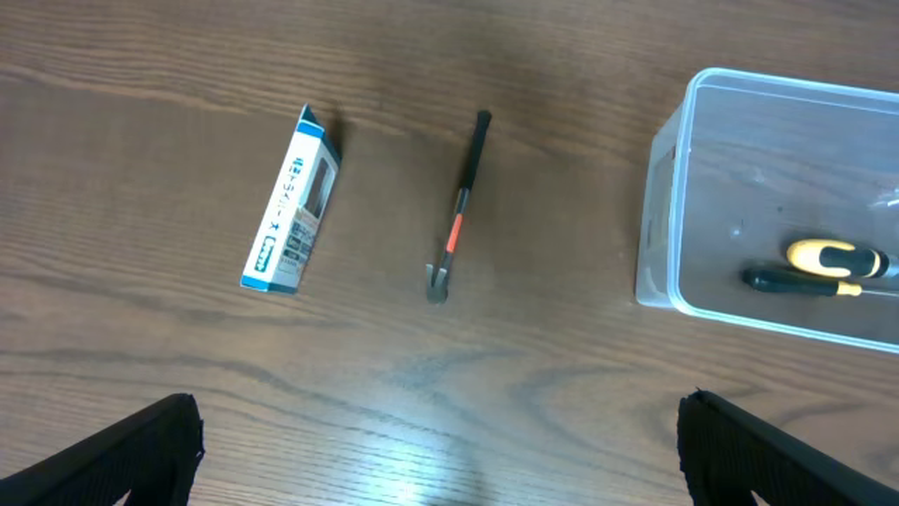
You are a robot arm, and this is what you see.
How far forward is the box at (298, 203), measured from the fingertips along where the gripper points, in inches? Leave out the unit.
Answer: 10.1
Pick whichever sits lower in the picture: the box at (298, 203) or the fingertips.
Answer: the fingertips
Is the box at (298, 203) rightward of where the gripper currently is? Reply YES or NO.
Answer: NO
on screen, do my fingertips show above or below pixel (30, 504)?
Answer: above
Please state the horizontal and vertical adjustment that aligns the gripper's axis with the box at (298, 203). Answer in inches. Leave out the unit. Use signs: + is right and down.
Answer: -4.6, 1.8
